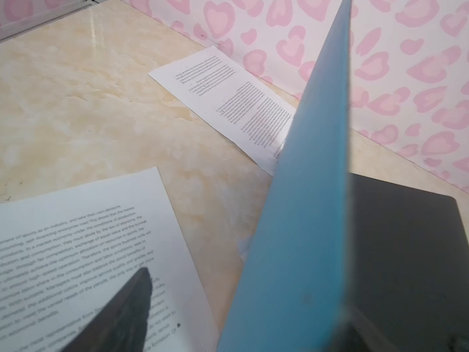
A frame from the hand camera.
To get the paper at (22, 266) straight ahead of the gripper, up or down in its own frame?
Down.
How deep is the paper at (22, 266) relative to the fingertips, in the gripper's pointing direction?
6.9 cm.
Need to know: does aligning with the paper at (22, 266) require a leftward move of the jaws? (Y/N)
Y.
